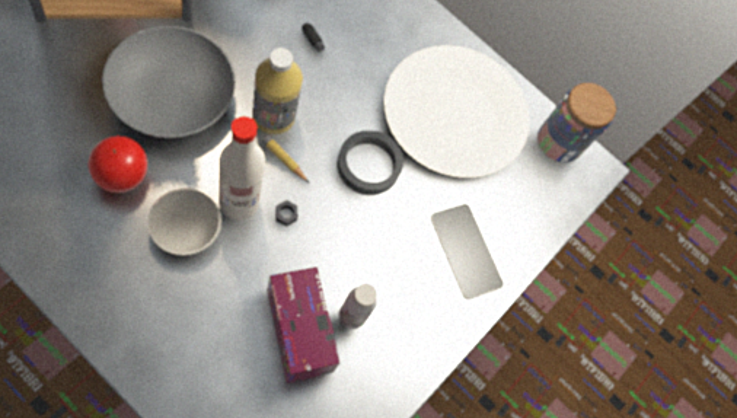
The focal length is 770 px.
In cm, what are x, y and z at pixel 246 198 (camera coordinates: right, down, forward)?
(-16.6, -1.4, 105.6)

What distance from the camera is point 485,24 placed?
181.3 cm

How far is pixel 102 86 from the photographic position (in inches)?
45.92

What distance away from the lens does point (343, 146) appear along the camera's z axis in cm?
117.3

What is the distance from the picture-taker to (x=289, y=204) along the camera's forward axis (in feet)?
3.705

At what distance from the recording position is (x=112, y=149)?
41.52 inches

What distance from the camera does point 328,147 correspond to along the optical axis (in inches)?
47.04

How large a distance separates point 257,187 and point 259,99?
14.6 cm

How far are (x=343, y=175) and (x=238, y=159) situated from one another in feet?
0.756

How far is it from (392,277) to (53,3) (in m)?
0.673

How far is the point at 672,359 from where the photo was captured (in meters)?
2.006

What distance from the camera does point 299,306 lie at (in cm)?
102.0

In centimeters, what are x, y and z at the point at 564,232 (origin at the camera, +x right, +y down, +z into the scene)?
(30.8, 3.6, 121.2)

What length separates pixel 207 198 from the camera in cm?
109.9

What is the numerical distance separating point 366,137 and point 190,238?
0.305 metres

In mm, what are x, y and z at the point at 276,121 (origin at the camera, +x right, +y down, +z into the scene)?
(-138, -130, 1149)
